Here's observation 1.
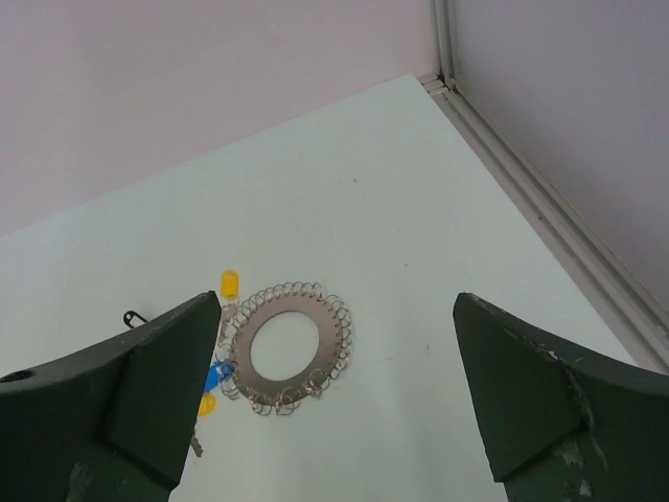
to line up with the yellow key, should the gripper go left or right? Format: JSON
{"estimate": "left"}

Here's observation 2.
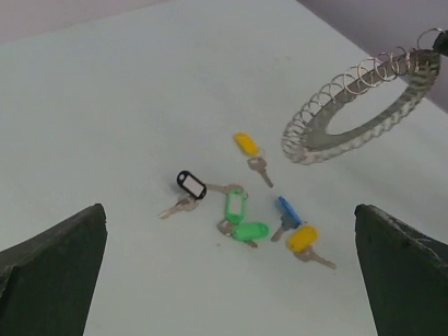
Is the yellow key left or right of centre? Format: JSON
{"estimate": "right"}

